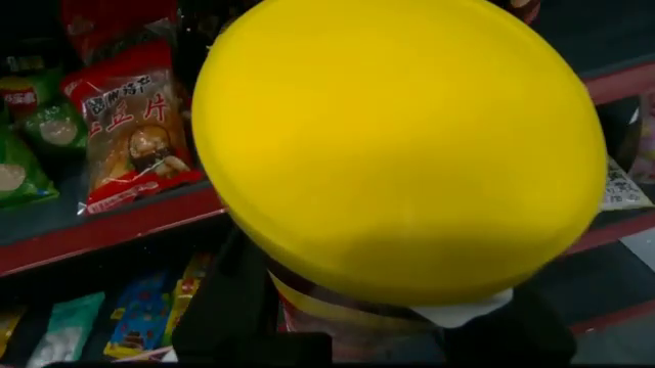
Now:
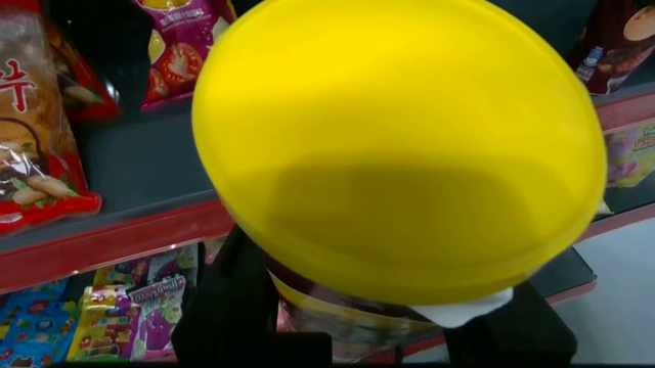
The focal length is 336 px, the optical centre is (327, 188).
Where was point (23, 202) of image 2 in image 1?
[159, 174]
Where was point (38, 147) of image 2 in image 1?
[169, 141]
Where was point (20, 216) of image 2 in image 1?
[157, 184]
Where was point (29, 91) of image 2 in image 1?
[165, 110]
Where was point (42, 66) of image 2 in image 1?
[171, 97]
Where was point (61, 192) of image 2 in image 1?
[182, 167]
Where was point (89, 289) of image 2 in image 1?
[180, 283]
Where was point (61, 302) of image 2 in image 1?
[160, 293]
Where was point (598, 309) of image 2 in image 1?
out of view
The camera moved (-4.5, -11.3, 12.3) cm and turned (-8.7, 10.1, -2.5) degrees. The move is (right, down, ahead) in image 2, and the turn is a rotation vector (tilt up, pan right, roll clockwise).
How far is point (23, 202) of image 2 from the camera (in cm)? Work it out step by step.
Match in image 1: (159, 174)
Lens distortion: small
With the camera's turn undone = (159, 174) rotated by (8.7, -10.1, 2.5) degrees = (74, 107)
Disparity in y = 107 - 202 = -95 px
Pixels from centre = 107 - 188 = -81 px
Depth = (focal length * move down - pixels from centre * move ahead) / disparity = (336 * (-11.3) - (-81) * 12.3) / (-95) = (-3796.8 - (-996.3)) / (-95) = -2800.5 / (-95) = 29.5 cm
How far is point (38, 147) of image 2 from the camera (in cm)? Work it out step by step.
Match in image 1: (169, 141)
Lens distortion: small
With the camera's turn undone = (169, 141) rotated by (8.7, -10.1, 2.5) degrees = (85, 69)
Disparity in y = 69 - 147 = -78 px
Pixels from centre = 69 - 188 = -119 px
Depth = (focal length * move down - pixels from centre * move ahead) / disparity = (336 * (-11.3) - (-119) * 12.3) / (-78) = (-3796.8 - (-1463.7)) / (-78) = -2333.1 / (-78) = 29.9 cm
